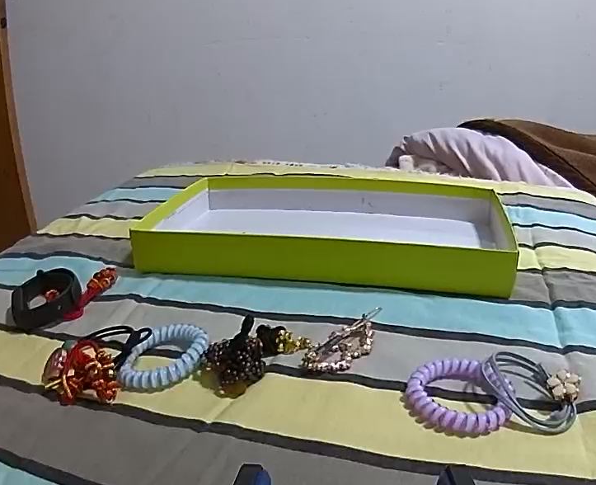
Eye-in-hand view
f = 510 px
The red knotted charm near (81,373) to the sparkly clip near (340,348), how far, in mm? ~142 millimeters
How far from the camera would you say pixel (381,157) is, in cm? ~156.8 centimeters
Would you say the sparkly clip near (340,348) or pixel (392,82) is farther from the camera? pixel (392,82)
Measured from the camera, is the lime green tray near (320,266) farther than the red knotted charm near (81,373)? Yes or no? yes
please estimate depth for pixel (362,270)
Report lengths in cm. ~33.2 centimeters
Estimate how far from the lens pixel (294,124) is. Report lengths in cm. ~148.5 centimeters
